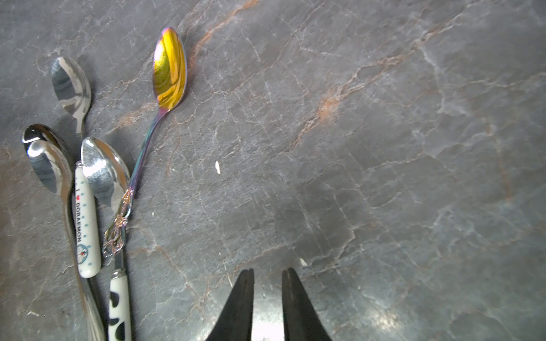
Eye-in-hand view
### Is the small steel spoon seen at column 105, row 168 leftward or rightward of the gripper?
Left

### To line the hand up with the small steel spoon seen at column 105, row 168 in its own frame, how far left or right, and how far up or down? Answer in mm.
Left 127 mm / up 23 mm

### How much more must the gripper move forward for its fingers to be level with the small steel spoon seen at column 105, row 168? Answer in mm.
About 69 mm

